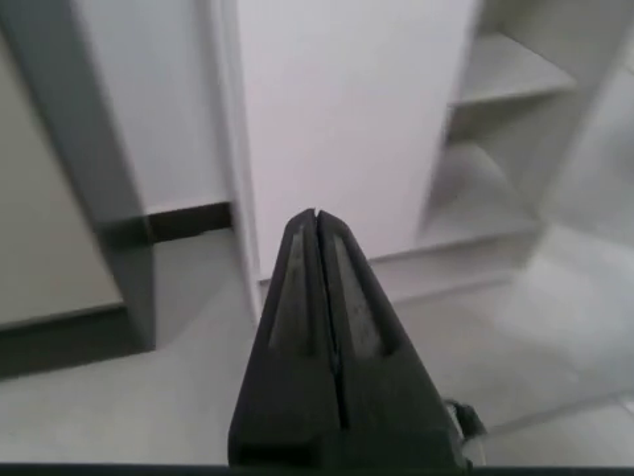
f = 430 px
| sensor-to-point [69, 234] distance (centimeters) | 42.2 |
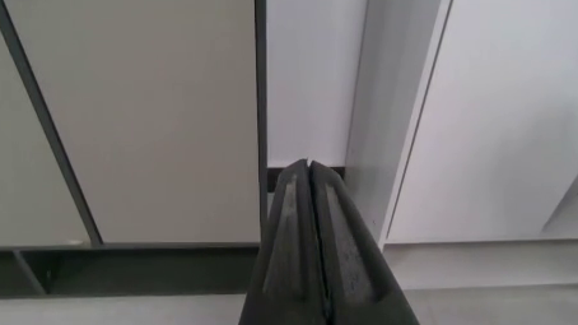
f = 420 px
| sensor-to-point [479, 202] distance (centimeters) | 53.1 |
